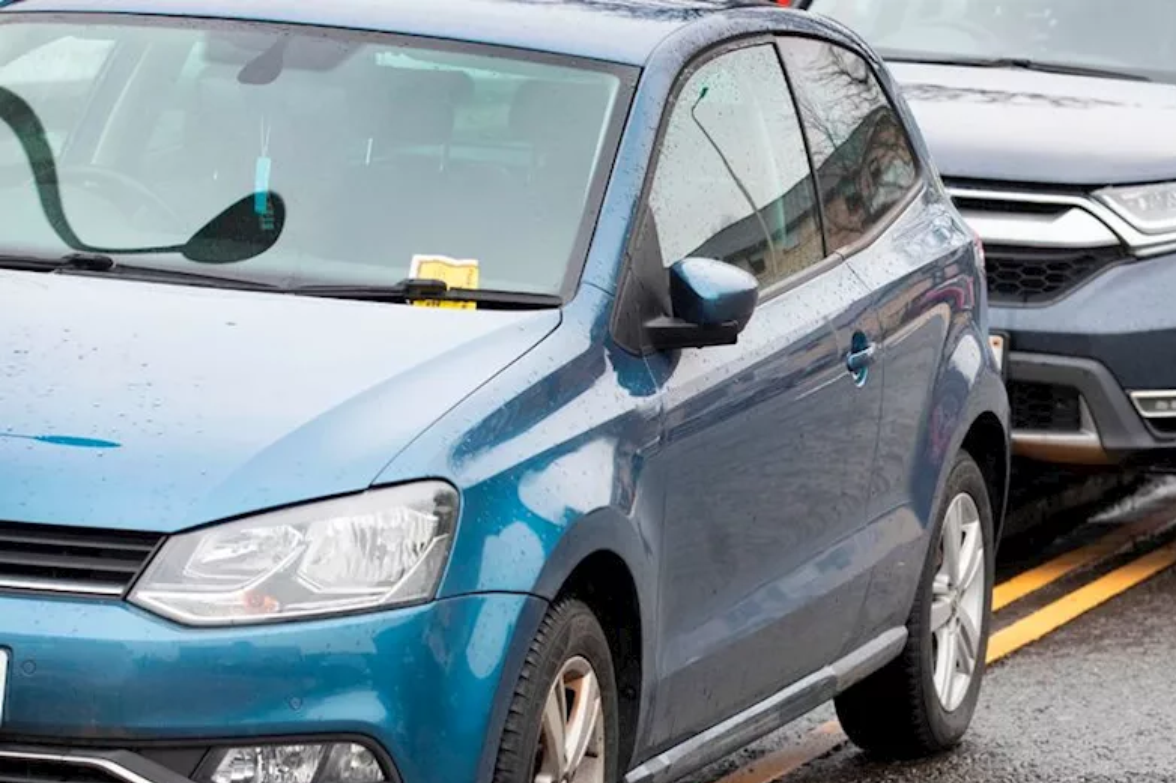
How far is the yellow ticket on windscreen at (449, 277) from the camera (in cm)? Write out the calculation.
Edge pixels: (409, 277), (480, 277)
Real size ≈ 12.3 cm
Size in the image = 480 - 409 = 71 px
Focal length ≈ 6350 px
Depth = focal length · real size / size in the image = 6350 · 12.3 / 71 = 1100.1 cm
